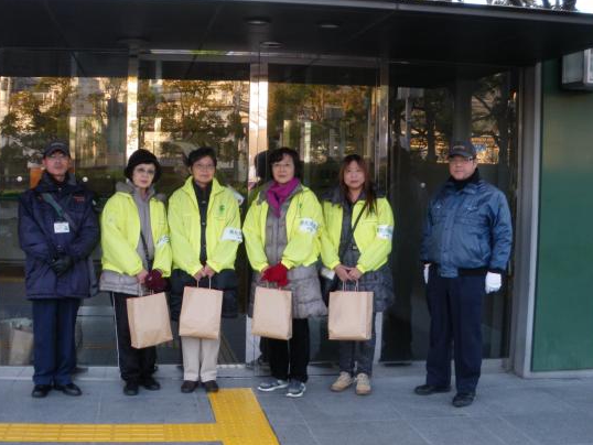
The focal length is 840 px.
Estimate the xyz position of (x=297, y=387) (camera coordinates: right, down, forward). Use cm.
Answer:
(0, 122, 620)

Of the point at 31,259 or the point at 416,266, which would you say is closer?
the point at 31,259

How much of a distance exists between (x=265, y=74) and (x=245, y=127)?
46cm

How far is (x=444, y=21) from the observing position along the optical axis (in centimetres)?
535

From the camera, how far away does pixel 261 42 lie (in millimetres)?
6348

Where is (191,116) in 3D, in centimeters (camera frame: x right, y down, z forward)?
(-85, -86, 679)

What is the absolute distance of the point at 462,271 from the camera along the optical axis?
5.97 meters

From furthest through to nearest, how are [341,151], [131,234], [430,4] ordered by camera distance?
[341,151]
[131,234]
[430,4]

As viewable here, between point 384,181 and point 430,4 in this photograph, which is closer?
point 430,4

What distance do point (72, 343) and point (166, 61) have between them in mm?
2343

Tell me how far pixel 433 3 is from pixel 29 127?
3.33 metres

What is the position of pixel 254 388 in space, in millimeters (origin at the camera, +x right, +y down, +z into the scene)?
(-327, 1277, 6421)

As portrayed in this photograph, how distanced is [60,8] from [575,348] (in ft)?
15.6

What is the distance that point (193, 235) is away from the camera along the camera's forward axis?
6.04m

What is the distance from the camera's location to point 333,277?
20.5 ft

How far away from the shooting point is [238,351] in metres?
6.92

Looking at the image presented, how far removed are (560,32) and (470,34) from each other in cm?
59

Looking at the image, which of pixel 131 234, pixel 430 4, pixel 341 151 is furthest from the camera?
pixel 341 151

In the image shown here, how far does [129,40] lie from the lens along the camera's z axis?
627 cm

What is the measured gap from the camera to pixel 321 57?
6894mm

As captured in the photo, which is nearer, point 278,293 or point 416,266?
point 278,293

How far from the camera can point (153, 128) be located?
6.76 metres

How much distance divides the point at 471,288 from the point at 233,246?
1.73 meters
